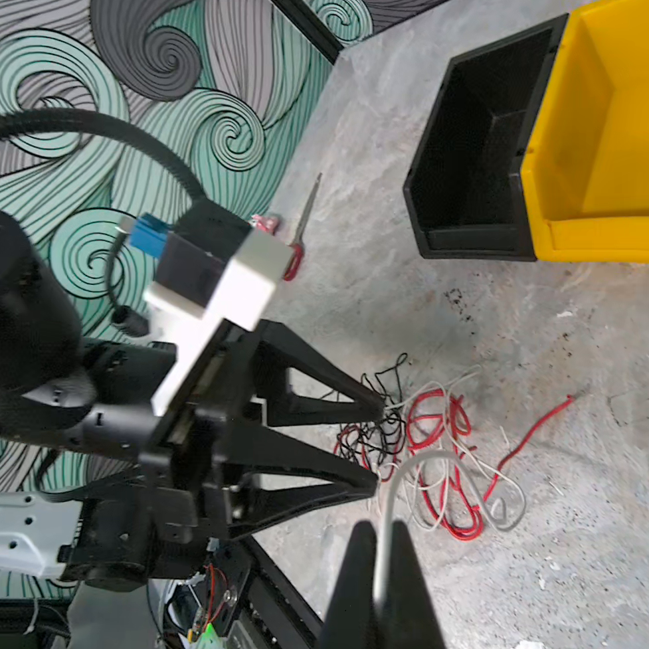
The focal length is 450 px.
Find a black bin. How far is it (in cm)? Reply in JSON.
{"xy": [463, 187], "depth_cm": 45.1}
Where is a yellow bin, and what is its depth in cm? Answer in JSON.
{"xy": [632, 146], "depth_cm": 35.4}
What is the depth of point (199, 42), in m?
0.752
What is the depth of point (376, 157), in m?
0.614
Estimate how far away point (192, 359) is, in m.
0.193
